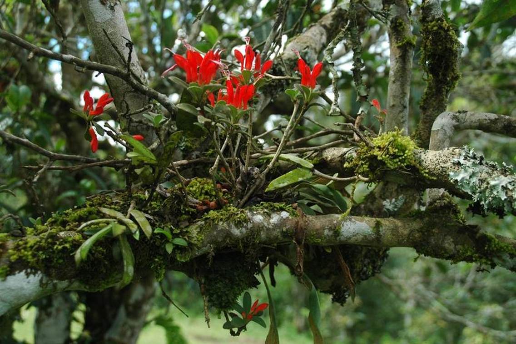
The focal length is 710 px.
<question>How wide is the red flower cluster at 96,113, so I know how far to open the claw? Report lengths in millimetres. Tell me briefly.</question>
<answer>roughly 53 millimeters</answer>
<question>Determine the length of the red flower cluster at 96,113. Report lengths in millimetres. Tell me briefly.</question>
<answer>Best guess, 98 millimeters.</answer>
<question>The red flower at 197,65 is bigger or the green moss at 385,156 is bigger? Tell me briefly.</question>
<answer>I'd go with the green moss.</answer>
